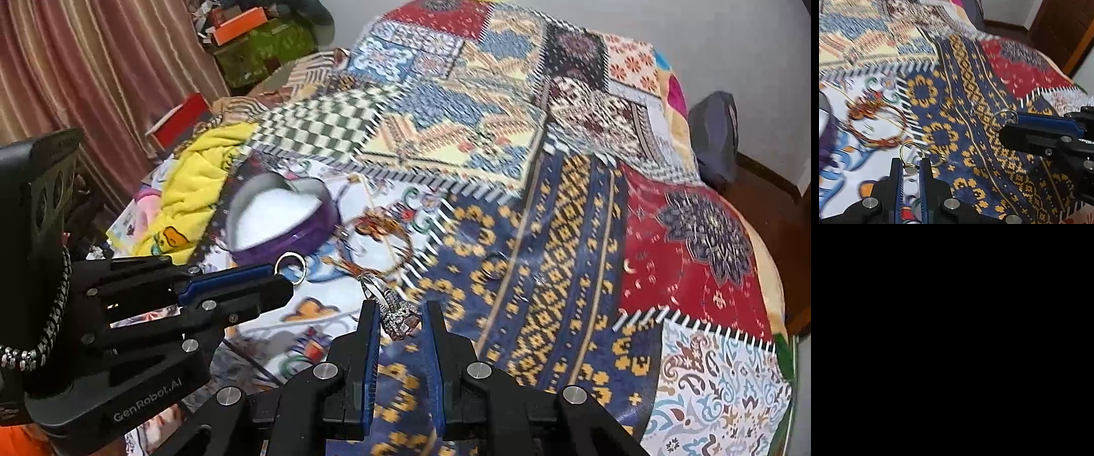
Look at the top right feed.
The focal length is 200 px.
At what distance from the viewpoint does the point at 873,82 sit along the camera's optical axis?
22.3 cm

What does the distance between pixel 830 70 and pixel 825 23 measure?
0.333 feet

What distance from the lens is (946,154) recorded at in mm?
197

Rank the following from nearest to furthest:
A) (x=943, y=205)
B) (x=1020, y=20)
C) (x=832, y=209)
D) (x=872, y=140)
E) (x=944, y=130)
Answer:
(x=943, y=205) < (x=832, y=209) < (x=872, y=140) < (x=944, y=130) < (x=1020, y=20)

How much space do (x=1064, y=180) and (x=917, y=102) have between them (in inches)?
7.76

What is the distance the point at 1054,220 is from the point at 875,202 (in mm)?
188

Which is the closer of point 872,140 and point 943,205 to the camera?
point 943,205

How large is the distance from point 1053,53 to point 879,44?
6.529 ft

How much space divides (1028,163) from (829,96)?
239 mm

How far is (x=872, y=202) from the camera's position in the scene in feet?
0.236

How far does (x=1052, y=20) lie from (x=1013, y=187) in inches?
81.54

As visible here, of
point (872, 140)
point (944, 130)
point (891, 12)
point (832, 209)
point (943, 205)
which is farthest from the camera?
point (891, 12)

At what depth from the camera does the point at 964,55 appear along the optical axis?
294 millimetres

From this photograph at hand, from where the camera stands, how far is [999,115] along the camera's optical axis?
26.1 centimetres

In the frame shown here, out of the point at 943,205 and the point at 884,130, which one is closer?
the point at 943,205

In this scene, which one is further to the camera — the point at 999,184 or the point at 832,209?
the point at 999,184

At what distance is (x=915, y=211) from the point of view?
147mm

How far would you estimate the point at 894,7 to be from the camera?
20.35 inches

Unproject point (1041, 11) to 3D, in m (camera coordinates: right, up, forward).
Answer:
(0.963, 1.045, 1.812)

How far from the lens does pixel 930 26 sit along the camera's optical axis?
0.507 m

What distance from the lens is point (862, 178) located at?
0.487 feet

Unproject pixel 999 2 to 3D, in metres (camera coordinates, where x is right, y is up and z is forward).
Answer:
(0.479, 1.059, 1.730)

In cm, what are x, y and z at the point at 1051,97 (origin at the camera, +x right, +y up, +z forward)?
(13.5, 2.0, 25.8)
